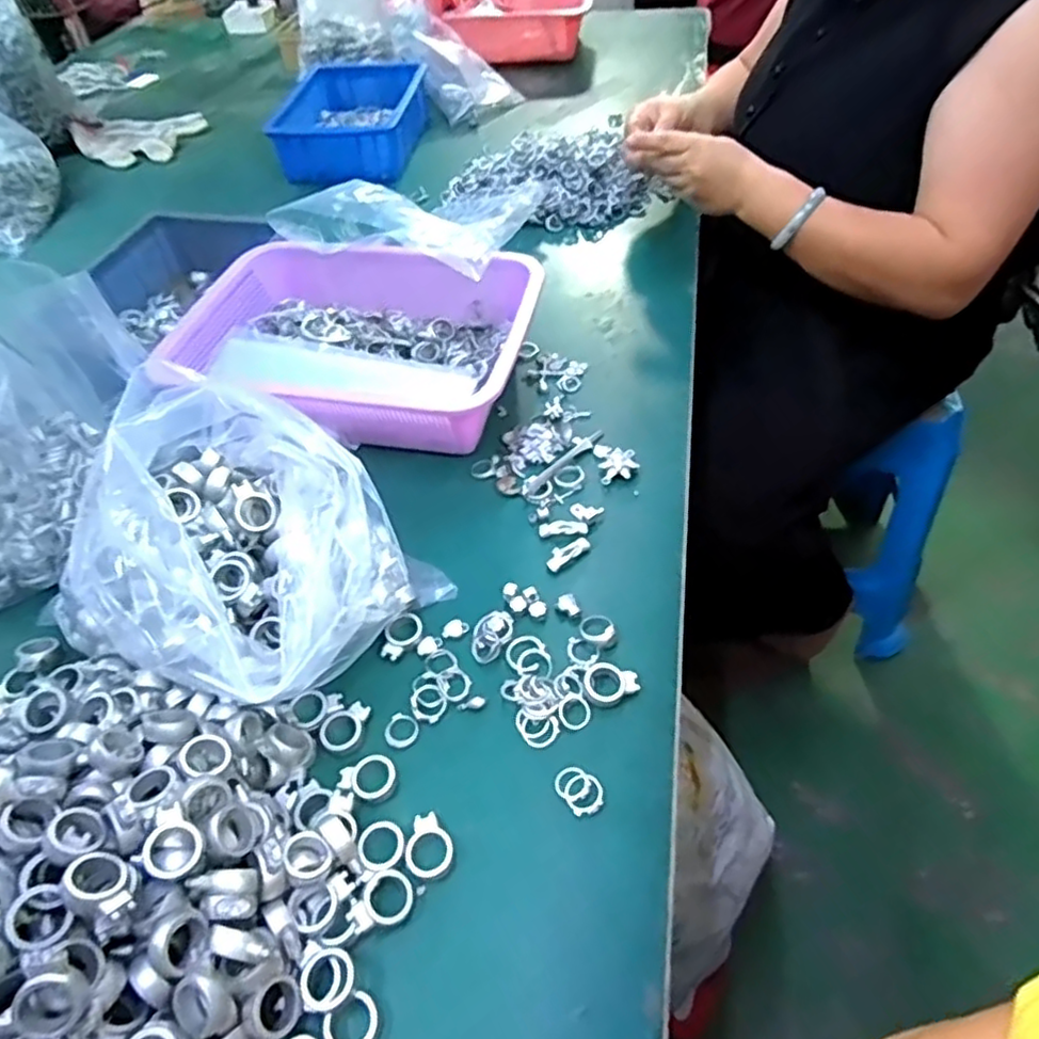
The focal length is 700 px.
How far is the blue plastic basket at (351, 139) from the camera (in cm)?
102.5
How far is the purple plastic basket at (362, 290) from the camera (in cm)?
64.7
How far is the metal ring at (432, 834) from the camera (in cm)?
39.2
